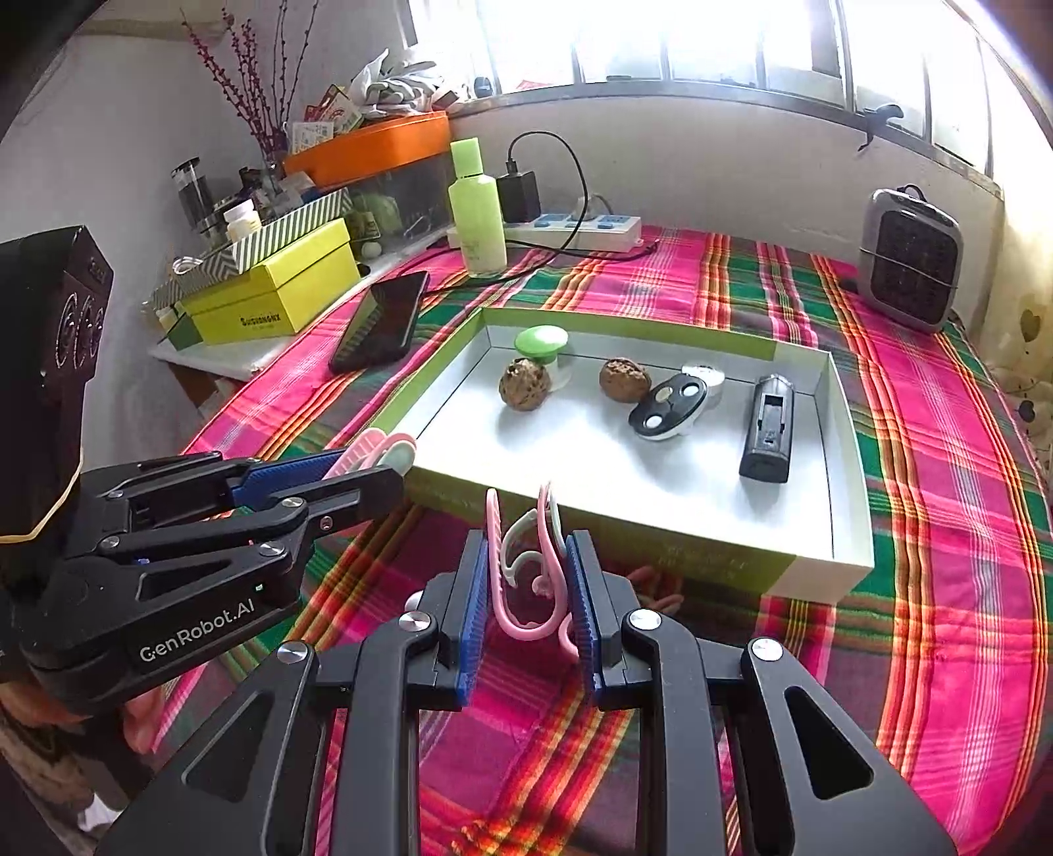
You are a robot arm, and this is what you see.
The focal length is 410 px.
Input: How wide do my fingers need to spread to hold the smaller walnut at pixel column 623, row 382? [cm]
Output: 2.9 centimeters.
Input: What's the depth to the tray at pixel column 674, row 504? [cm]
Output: 18.2 centimeters.
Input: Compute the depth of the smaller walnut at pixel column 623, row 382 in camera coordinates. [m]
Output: 0.219 meters.
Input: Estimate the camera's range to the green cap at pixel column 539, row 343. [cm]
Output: 23.8 centimeters.
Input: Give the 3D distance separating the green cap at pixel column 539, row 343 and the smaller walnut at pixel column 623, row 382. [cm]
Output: 5.6 centimeters.
